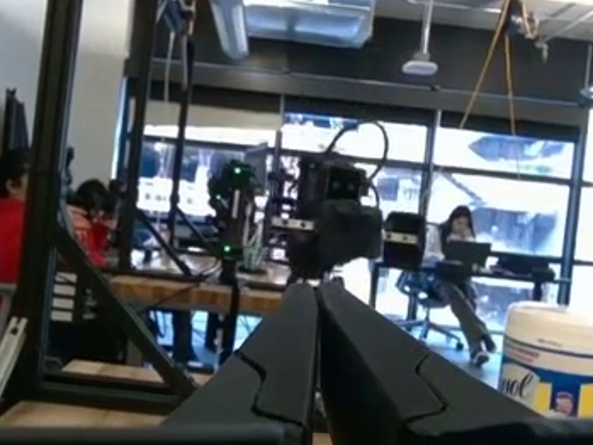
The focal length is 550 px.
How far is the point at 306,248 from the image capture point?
59.4cm

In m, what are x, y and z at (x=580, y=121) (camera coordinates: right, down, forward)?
(2.371, -0.849, 4.700)

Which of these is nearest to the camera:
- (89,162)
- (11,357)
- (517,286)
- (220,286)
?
(11,357)

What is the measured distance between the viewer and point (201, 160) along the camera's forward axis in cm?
442.4

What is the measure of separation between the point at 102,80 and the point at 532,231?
3625mm

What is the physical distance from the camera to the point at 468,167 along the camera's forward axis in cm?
472.0

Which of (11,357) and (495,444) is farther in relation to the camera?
(11,357)

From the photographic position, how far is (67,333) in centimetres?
172.8

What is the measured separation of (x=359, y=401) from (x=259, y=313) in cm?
159.7

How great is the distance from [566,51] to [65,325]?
4.523 metres

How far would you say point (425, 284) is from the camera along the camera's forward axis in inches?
160.95

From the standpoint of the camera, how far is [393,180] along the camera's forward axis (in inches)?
184.37

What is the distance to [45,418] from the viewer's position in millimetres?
649

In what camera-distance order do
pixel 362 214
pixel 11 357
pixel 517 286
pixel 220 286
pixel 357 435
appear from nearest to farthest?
pixel 357 435
pixel 362 214
pixel 11 357
pixel 220 286
pixel 517 286

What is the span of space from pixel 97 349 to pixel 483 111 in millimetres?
3893

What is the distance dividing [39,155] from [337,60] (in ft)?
13.677

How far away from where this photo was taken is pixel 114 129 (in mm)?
3653

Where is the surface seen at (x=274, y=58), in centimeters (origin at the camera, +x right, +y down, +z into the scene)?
(-19.1, -136.7, 458.2)

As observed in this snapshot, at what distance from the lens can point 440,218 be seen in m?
4.718

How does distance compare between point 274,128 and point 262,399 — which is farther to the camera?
point 274,128

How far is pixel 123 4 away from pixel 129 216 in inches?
94.64

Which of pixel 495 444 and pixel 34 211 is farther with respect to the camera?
pixel 34 211

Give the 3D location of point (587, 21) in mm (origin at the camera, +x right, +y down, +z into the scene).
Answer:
(2246, -1561, 4328)
